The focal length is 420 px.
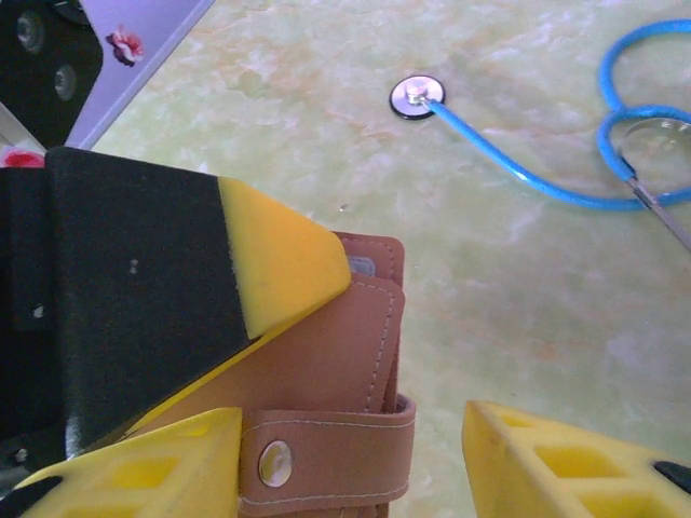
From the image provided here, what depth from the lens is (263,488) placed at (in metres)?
0.091

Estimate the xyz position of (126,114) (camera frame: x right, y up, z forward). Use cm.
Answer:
(-22.4, 14.7, 42.2)

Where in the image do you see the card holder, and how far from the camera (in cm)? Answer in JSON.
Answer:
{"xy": [346, 357], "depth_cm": 10.6}

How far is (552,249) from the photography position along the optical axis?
0.281m

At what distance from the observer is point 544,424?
77mm

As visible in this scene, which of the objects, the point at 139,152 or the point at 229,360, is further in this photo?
the point at 139,152

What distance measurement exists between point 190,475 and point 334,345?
4.8 centimetres

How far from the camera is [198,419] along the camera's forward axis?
0.084 m

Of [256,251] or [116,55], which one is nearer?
[256,251]

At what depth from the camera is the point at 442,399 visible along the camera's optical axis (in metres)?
0.259

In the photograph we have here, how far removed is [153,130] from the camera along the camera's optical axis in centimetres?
40.4

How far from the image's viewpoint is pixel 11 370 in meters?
0.078

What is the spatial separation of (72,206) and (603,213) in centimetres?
30.5

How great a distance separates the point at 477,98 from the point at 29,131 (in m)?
0.311

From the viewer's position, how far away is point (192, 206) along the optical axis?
0.277 feet

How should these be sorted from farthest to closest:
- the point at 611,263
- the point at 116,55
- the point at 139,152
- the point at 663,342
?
the point at 116,55 → the point at 139,152 → the point at 611,263 → the point at 663,342

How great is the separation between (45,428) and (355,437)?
0.200ft

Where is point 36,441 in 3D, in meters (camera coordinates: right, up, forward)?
(-0.055, -0.032, 0.074)
